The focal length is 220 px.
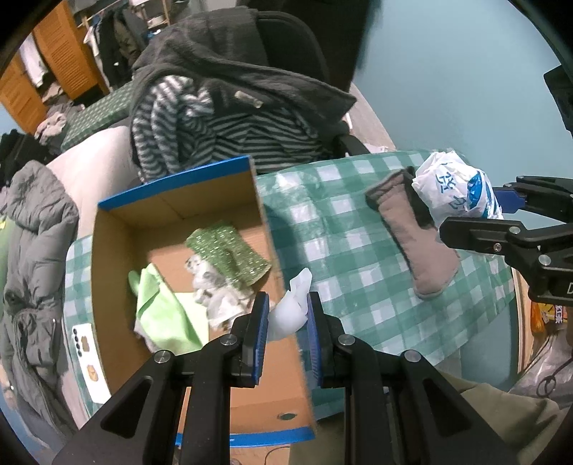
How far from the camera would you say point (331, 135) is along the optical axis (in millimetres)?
493

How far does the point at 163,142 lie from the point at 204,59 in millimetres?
190

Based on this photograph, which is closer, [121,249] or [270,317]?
[270,317]

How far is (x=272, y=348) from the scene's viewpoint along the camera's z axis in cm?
27.4

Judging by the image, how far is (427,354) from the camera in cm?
26.7

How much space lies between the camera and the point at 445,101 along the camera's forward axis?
1.350ft

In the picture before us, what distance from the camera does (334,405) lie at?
247 millimetres

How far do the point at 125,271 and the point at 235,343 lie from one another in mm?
287

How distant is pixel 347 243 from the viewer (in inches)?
12.66

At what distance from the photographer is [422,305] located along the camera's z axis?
0.29 meters

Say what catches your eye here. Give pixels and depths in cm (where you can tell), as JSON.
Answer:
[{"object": "plain light-blue wall", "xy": [448, 72]}, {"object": "black office chair", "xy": [297, 39]}, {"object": "checked table", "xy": [344, 229], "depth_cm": 32.8}, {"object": "dark grey fleece hooded jacket", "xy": [251, 75], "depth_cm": 34.9}, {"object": "grey quilted puffer jacket", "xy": [32, 229]}, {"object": "grey-and-white striped knit sweater", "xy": [229, 136], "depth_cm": 46.9}]

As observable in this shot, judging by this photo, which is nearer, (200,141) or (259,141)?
(200,141)

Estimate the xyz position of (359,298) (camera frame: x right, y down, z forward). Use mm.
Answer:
(106, 83, 297)

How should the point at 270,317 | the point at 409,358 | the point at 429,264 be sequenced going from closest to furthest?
the point at 409,358, the point at 270,317, the point at 429,264

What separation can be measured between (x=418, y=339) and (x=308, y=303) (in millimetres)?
283

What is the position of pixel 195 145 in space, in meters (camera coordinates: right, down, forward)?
(-0.214, -0.228, 0.456)

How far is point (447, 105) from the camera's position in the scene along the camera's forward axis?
414mm

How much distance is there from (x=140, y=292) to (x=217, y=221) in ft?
0.51
